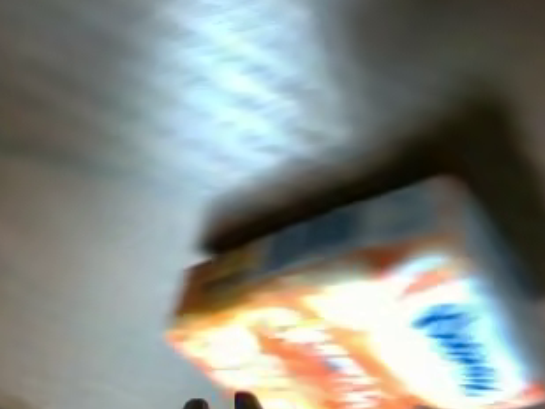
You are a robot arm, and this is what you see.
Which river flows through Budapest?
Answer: The Danube
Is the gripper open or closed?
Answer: It's hard to tell, as only small dark tips that may be the gripper's show at the bottom edge.
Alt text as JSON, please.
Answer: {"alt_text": "Blurry close-up of a box with orange, white and blue packaging on a grey surface, casting a dark shadow."}
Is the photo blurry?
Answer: Yes, the photo is quite blurry.
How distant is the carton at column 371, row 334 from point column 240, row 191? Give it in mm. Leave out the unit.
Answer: 44
